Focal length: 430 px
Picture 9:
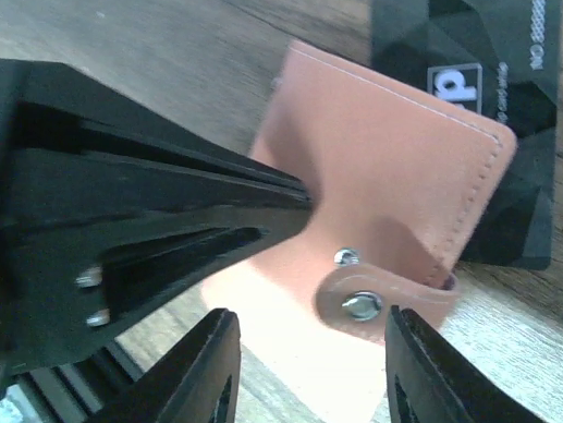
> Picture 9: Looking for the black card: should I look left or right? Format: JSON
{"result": "right"}
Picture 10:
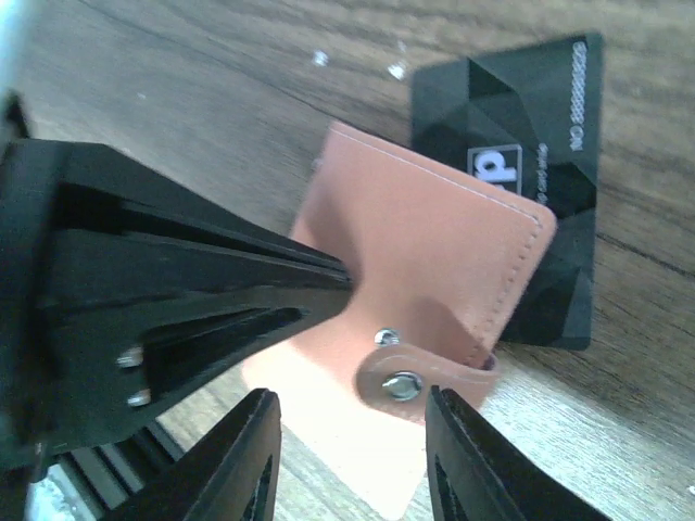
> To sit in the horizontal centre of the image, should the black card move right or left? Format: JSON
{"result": "left"}
